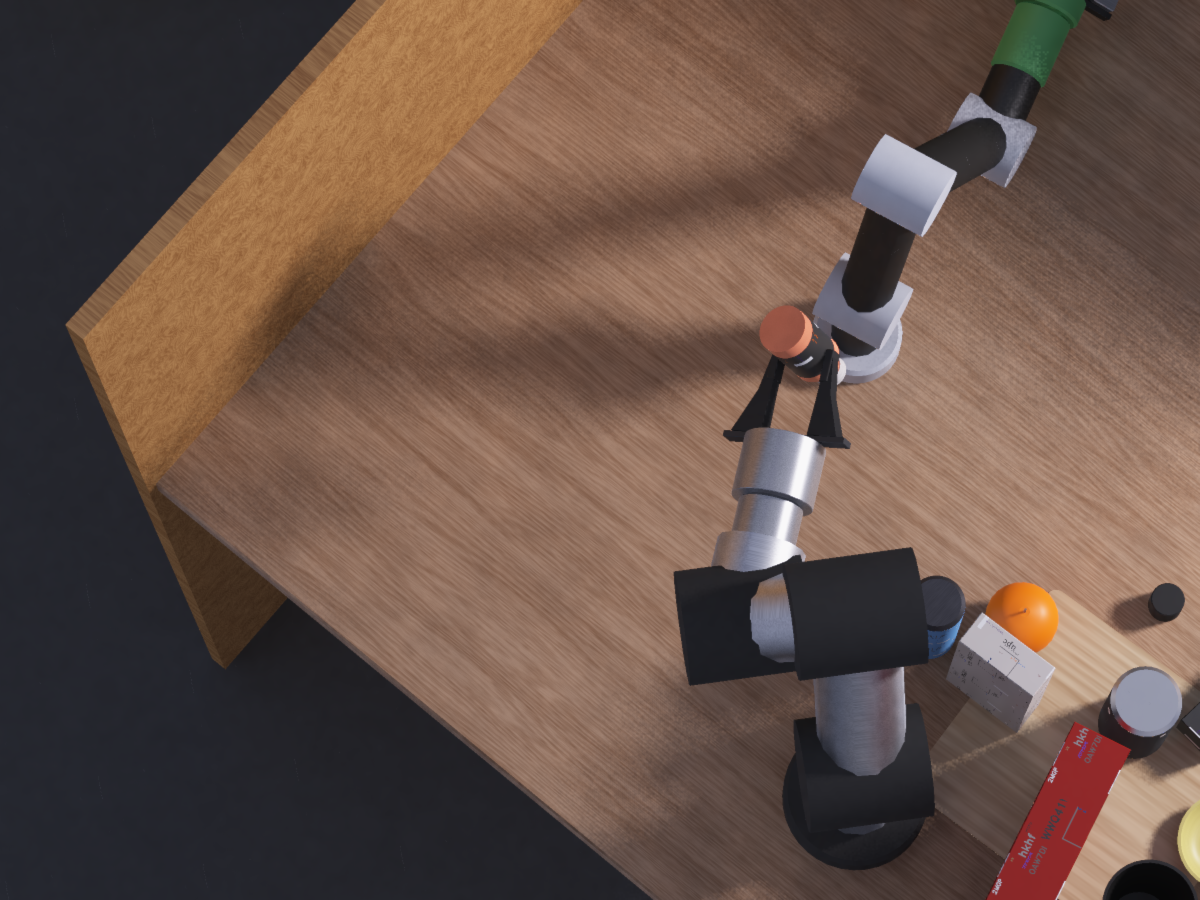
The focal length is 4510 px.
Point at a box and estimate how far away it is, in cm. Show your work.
Pixel: (999, 672)
Opposite edges: (959, 642), (1039, 702)
Apparent size = √((1039 - 959)² + (702 - 642)²) = 100 px
True size ≈ 9.3 cm
Depth = focal length × true size / apparent size = 4510 × 9.3 / 100 = 419.4 cm
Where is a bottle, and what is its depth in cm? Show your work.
Pixel: (798, 343)
Opposite edges: (766, 315), (822, 363)
Apparent size = √((822 - 766)² + (363 - 315)²) = 74 px
True size ≈ 6.8 cm
Depth = focal length × true size / apparent size = 4510 × 6.8 / 74 = 414.4 cm
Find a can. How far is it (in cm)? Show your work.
Pixel: (1141, 710)
Opposite edges: (1120, 743), (1164, 672)
Apparent size = √((1164 - 1120)² + (743 - 672)²) = 84 px
True size ≈ 7.9 cm
Depth = focal length × true size / apparent size = 4510 × 7.9 / 84 = 424.2 cm
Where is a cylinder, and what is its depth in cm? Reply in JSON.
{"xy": [1166, 602], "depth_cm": 427.0}
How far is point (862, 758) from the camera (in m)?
4.026
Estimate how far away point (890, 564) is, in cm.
392.0
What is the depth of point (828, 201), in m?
4.399
